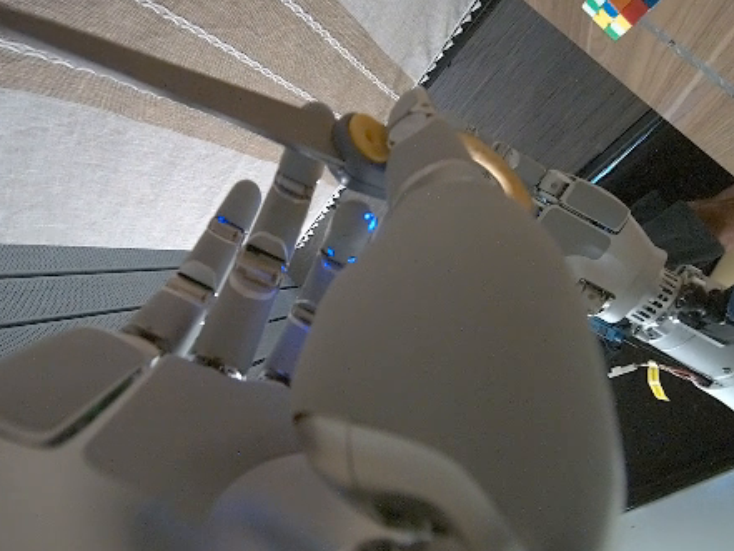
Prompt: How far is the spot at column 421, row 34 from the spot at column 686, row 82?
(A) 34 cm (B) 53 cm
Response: (B) 53 cm

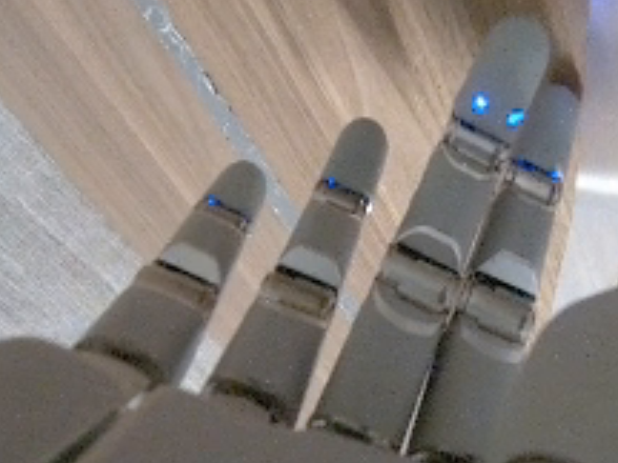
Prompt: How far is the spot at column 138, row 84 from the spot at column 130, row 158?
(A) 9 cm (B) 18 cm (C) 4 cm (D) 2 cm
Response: (A) 9 cm

